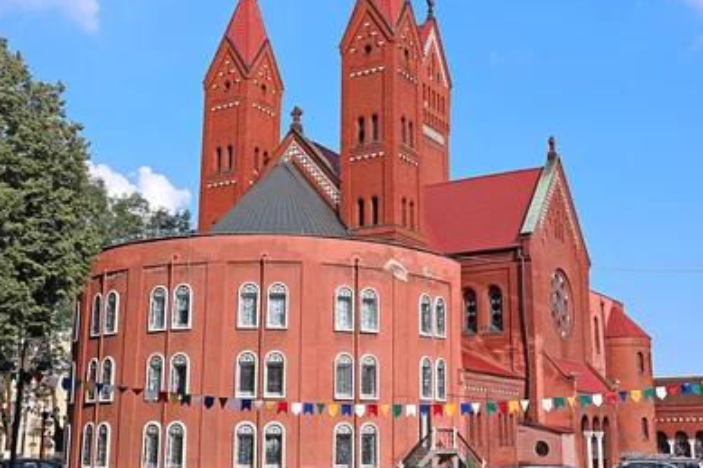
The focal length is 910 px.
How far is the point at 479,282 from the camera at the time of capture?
49.2 metres

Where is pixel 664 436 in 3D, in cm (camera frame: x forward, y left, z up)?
(6344, -2182, -1412)

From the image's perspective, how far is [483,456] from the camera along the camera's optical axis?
4089 centimetres

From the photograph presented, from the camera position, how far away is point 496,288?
48.8 meters

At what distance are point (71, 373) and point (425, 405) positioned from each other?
1532 cm

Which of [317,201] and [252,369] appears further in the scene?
[317,201]

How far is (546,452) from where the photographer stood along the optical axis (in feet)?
146

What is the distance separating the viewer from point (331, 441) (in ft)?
113

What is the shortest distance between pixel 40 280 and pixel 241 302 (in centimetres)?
724

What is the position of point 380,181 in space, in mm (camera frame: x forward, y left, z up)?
(42990, -1369, 2474)

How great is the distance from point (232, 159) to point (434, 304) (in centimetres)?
1624

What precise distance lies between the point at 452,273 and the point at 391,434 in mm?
8162

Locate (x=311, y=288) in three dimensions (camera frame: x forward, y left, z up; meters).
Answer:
(35.01, 1.51, -2.07)

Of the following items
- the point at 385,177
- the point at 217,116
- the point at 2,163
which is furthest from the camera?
the point at 217,116

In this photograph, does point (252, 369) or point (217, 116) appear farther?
point (217, 116)

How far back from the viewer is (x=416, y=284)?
3806cm

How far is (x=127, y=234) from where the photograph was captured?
62.3 meters

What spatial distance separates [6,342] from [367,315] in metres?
13.2

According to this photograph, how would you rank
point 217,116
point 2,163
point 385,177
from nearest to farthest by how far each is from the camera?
1. point 2,163
2. point 385,177
3. point 217,116

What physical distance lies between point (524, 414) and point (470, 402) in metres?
5.99

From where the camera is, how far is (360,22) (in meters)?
45.1

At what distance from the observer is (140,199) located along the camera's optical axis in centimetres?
6498

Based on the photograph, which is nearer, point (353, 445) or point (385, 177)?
point (353, 445)
